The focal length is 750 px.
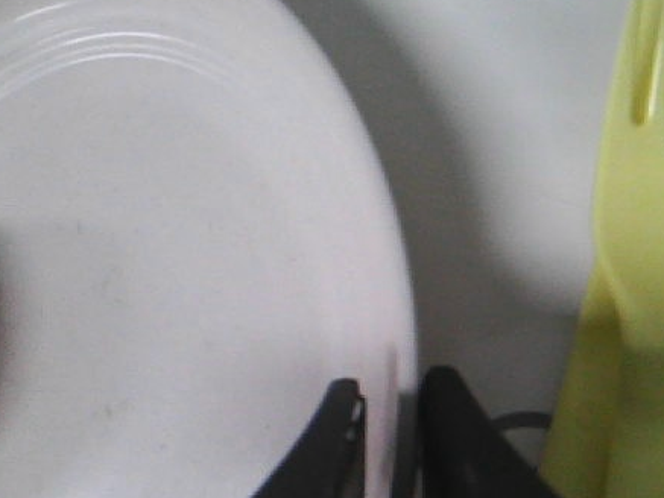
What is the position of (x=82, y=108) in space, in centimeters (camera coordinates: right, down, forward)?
(-5.9, -3.3, 18.3)

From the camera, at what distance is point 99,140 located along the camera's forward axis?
7.08 inches

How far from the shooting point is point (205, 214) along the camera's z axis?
164 millimetres

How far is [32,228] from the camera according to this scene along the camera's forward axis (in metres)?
0.186

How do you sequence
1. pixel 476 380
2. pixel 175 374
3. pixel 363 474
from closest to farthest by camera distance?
pixel 363 474
pixel 476 380
pixel 175 374

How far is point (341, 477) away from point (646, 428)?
2.15 inches

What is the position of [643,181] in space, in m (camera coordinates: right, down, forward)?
(0.053, -0.011, 0.123)

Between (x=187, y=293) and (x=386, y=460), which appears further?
(x=187, y=293)

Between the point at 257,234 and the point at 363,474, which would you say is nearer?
the point at 363,474

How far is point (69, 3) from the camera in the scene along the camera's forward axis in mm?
178

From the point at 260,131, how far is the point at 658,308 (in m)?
0.087

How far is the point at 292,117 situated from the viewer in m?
0.155

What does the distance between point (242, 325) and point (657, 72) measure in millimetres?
93

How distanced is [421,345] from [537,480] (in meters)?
0.067

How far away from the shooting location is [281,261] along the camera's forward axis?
0.154 m

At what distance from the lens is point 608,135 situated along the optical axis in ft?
0.416

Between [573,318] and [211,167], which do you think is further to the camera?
[211,167]

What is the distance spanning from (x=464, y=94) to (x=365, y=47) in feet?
0.085

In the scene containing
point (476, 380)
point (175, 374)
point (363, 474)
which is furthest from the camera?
point (175, 374)

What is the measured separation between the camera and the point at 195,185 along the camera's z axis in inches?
6.55

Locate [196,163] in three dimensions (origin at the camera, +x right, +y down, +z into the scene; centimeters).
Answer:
(-3.0, -1.9, 16.7)

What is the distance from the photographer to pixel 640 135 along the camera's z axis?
12.4 centimetres

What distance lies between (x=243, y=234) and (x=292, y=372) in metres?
0.031
